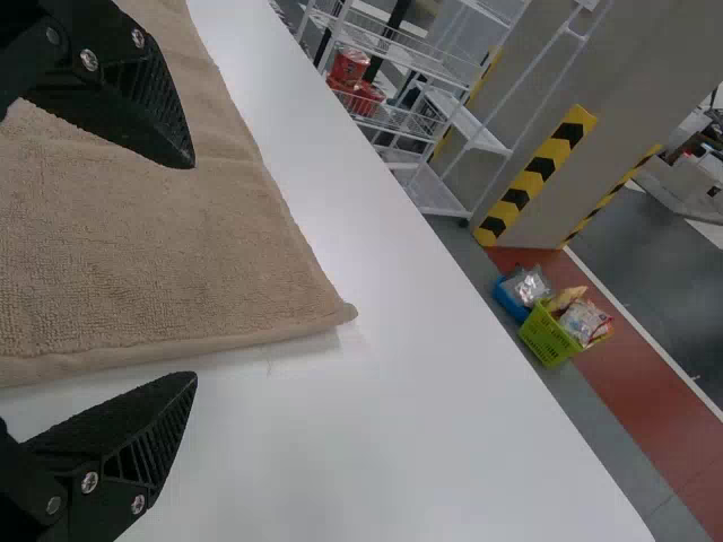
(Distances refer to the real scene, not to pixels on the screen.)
I want to know how far pixel (x=635, y=99) is from pixel (x=374, y=238).
=> 209 centimeters
Distance of pixel (x=635, y=99) from the lens?
=> 196 centimeters
how far away is pixel (x=678, y=77) from the camera in this shot
=> 197 centimeters
What's the straight distance from pixel (x=705, y=148) over to pixel (x=262, y=384)?
=> 799 centimeters
Tell which is farther away: pixel (x=705, y=148) or pixel (x=381, y=486).
=> Pixel (x=705, y=148)
How far apart are pixel (x=381, y=486) and pixel (x=678, y=77) in real space, point to point?
=> 243 centimeters
